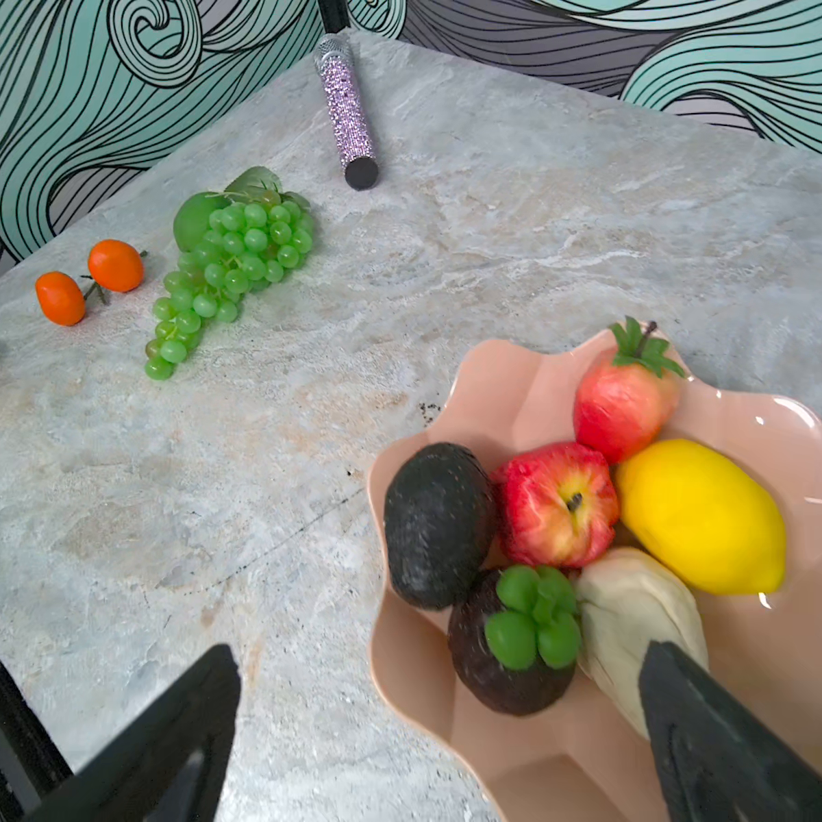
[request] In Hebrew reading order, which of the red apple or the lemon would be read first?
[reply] The lemon
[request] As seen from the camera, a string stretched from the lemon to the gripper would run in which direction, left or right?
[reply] Left
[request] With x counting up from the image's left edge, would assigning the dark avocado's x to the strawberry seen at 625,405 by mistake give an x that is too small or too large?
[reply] Too small
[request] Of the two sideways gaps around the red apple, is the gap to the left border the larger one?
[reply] Yes
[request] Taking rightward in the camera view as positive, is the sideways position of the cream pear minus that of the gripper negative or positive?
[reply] Positive
